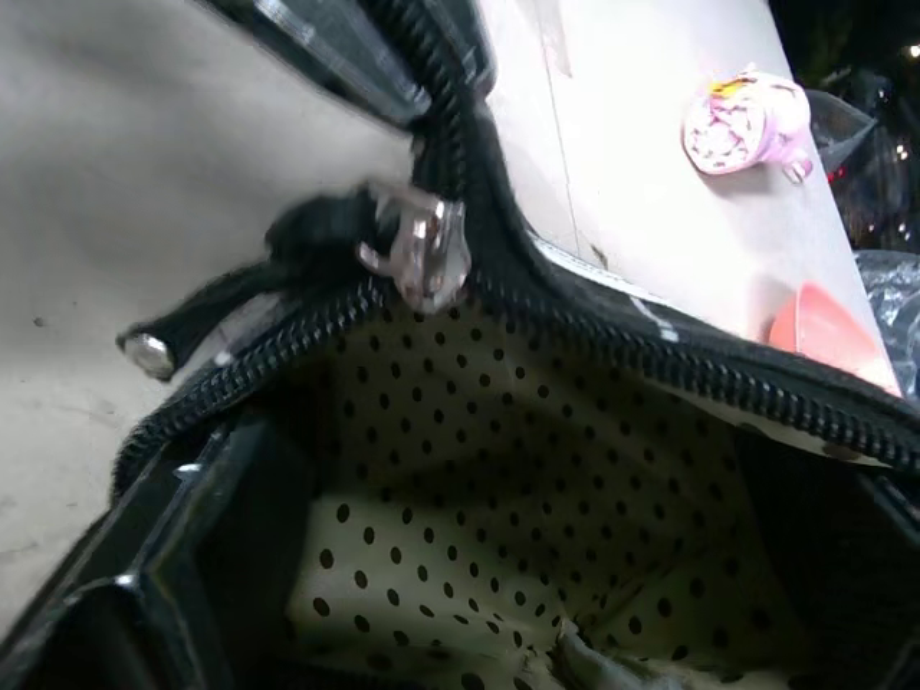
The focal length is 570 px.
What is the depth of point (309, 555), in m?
0.088
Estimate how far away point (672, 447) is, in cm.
8.9
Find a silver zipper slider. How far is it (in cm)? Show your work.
Position in the image: (429, 262)
Endpoints: (403, 297), (425, 193)
Apparent size = sqrt((425 - 403)**2 + (297 - 193)**2) = 106 px
Physical size ~ 1.1 cm
Depth = focal length * physical size / apparent size = 570 * 1.1 / 106 = 5.9 cm
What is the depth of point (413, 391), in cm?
9.8
